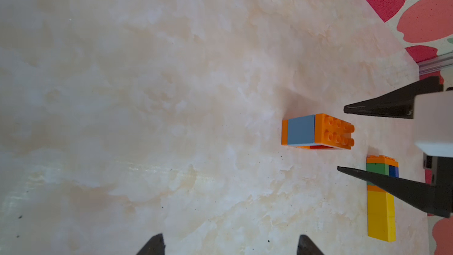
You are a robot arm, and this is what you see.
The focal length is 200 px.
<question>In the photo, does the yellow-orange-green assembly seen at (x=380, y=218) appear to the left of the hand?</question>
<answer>no</answer>
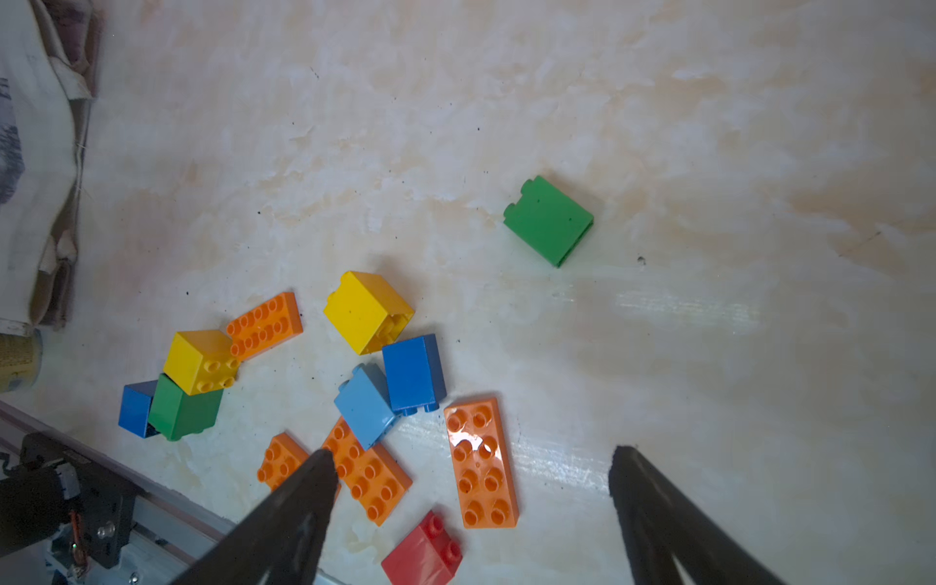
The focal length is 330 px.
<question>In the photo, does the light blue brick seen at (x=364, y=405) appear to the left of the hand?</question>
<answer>yes</answer>
